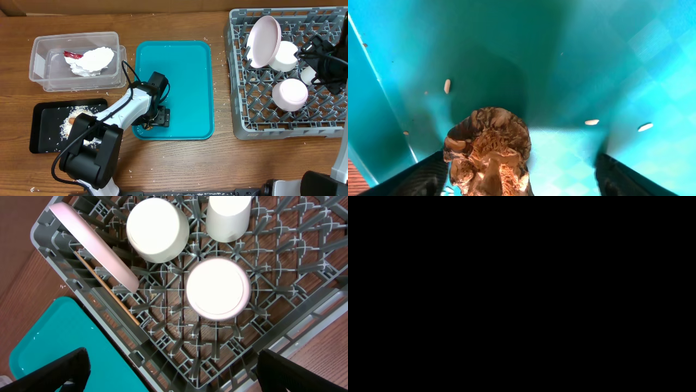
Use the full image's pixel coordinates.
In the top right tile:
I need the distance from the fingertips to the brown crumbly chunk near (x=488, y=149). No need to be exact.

28 millimetres

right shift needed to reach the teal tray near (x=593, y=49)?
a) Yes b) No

a

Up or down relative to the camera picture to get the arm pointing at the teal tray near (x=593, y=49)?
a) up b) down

a

